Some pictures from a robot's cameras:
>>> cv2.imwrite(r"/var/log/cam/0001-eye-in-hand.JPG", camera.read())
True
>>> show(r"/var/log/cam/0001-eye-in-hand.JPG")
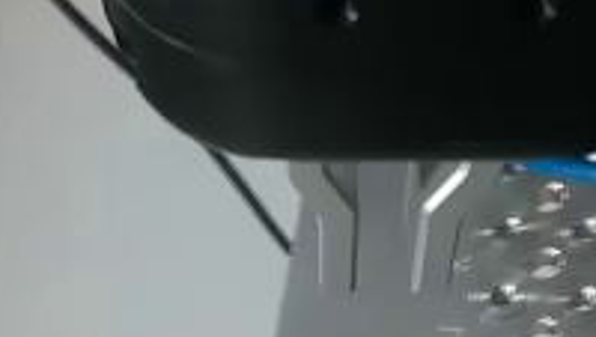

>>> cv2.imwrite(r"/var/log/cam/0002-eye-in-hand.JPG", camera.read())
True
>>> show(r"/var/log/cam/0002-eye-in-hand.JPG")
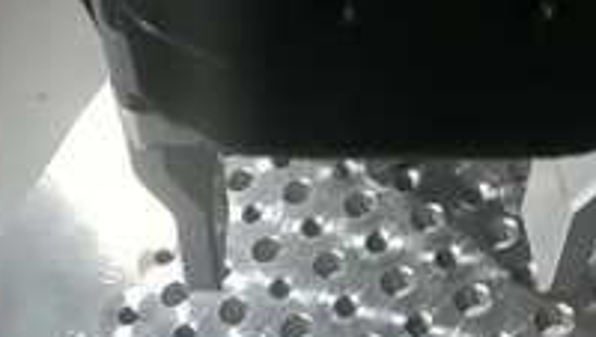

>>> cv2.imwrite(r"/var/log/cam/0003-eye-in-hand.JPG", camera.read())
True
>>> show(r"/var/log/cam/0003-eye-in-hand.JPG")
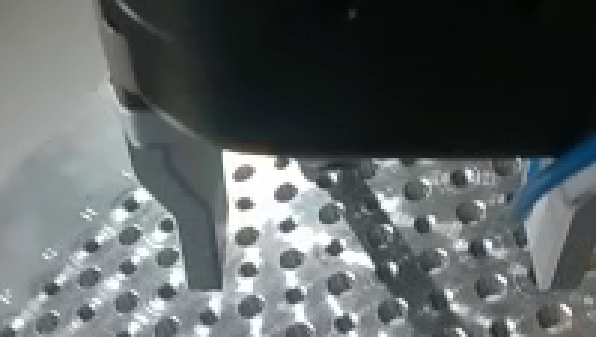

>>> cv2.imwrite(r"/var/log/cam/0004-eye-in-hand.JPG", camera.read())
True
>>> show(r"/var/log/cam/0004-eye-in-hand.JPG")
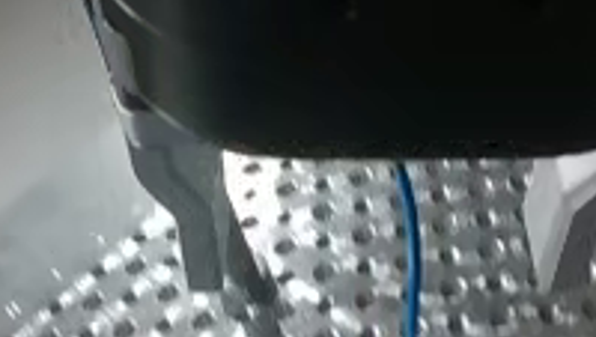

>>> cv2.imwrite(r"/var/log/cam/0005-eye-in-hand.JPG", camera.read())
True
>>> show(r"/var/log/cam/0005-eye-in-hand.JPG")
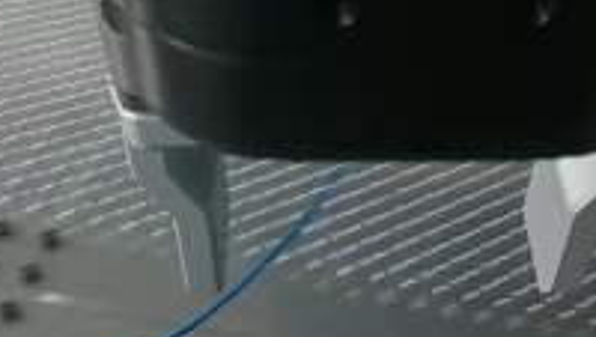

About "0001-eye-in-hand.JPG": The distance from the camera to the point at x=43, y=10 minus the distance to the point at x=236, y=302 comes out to 15.5 inches.
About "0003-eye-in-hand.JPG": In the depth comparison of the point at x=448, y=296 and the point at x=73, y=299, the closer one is the point at x=448, y=296.
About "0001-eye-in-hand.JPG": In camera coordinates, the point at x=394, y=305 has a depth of 9.6 inches.
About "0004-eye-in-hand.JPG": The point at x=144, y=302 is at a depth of 12.5 inches.
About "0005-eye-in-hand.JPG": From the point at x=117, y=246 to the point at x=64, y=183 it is 2.7 inches.
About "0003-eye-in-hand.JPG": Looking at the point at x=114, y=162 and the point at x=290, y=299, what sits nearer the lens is the point at x=290, y=299.
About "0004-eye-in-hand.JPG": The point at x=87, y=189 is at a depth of 14.5 inches.
